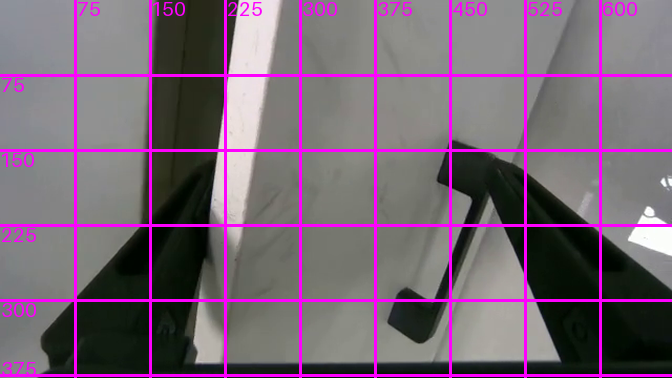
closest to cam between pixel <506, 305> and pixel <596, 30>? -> Pixel <596, 30>
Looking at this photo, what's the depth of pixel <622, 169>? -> 19.6 cm
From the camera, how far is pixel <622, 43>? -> 19.0 cm
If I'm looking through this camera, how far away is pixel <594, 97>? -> 20.1 cm
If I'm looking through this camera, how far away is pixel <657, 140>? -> 18.4 cm
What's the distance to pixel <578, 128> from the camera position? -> 20.8 cm
